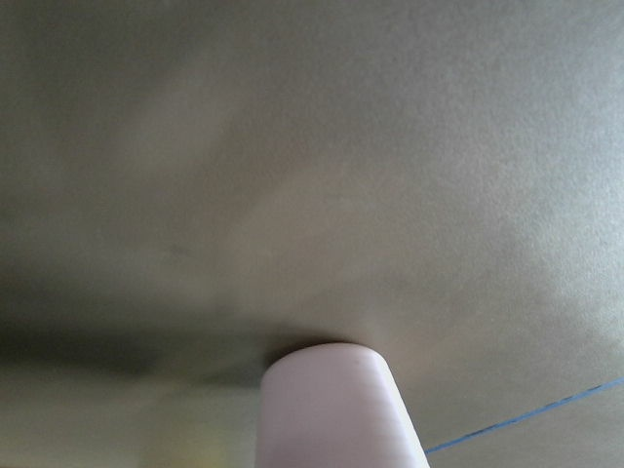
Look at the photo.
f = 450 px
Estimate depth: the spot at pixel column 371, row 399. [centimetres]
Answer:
Around 17.2 centimetres
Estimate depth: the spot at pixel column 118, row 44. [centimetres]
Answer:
Around 8.6 centimetres
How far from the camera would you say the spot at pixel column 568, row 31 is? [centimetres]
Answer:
Around 9.7 centimetres
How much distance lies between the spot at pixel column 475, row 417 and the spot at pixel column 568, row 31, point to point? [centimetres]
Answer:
Around 26.7 centimetres
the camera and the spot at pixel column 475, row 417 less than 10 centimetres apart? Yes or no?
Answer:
No
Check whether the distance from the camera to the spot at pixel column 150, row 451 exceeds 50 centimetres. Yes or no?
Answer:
No
